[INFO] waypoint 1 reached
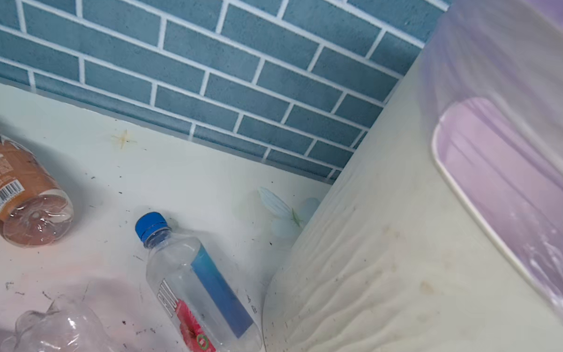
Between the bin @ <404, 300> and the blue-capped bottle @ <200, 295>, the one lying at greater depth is the blue-capped bottle.
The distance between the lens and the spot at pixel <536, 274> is 150 mm.
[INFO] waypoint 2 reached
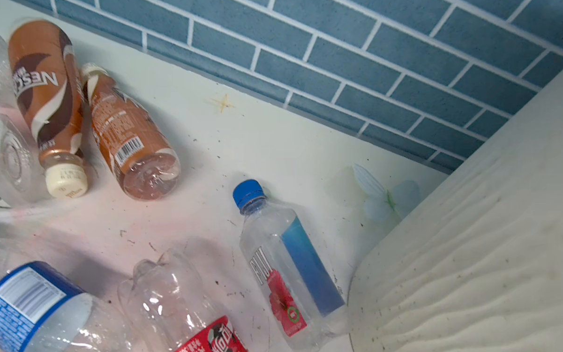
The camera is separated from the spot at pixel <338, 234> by 379 mm.
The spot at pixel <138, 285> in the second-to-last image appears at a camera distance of 296 mm.
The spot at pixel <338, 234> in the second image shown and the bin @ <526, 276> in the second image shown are 208 mm apart.
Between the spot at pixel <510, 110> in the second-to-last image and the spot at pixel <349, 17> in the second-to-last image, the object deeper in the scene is the spot at pixel <349, 17> in the second-to-last image.
